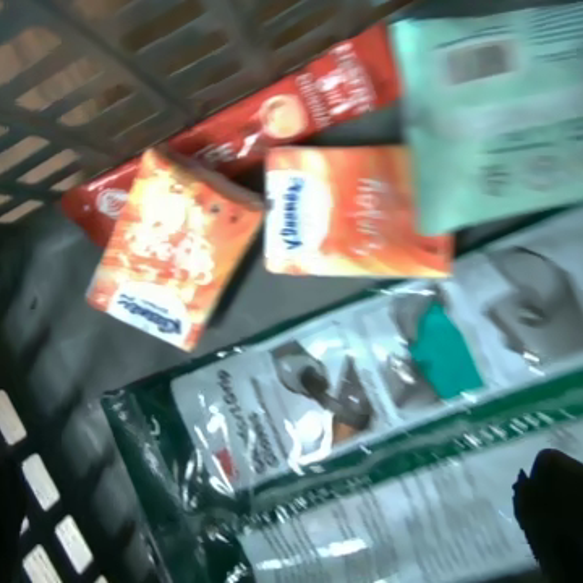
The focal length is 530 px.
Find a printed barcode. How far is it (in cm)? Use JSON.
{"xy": [480, 62], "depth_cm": 20.1}
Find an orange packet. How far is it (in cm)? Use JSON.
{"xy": [339, 221], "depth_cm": 21.2}
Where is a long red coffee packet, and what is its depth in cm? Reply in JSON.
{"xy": [342, 86], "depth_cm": 21.7}
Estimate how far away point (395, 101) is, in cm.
21.9
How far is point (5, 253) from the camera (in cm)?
25.6
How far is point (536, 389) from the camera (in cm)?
21.4
